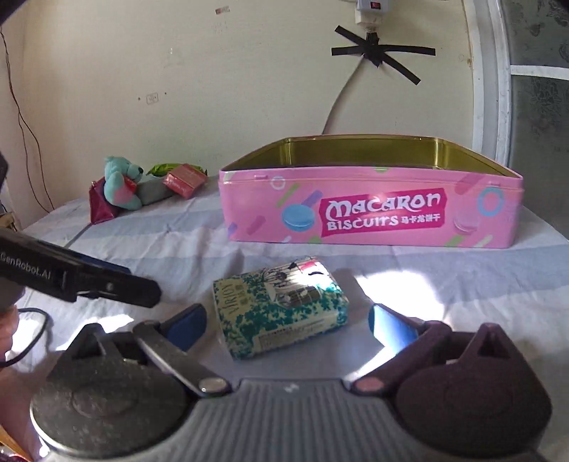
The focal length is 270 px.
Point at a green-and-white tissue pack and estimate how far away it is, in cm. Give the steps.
Pixel: (281, 306)
Edges: (219, 323), (339, 287)
Apparent size = sqrt((339 - 219)^2 + (323 - 287)^2) = 125 px
Physical size ≈ 7.2 cm
Depth = focal length * physical size / apparent size = 270 * 7.2 / 125 = 15.6 cm
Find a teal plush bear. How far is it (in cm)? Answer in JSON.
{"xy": [119, 181], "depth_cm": 34.4}
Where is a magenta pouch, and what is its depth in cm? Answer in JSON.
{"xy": [101, 208], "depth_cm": 36.5}
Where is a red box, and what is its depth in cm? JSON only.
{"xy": [185, 180], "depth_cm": 40.6}
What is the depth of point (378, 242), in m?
0.23
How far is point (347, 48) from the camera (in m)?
0.42
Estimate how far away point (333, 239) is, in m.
0.23
